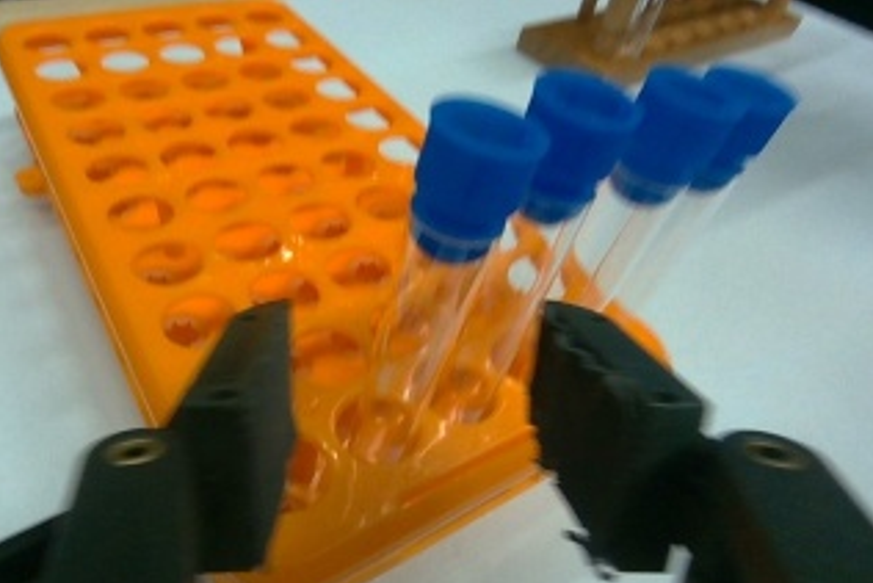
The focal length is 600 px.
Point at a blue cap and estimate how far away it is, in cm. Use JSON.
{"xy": [584, 111], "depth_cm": 8.7}
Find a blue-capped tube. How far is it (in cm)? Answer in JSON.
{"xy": [482, 150], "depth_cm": 7.4}
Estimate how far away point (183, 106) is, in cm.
20.7
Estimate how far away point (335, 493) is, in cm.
12.0
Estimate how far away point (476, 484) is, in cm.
12.8
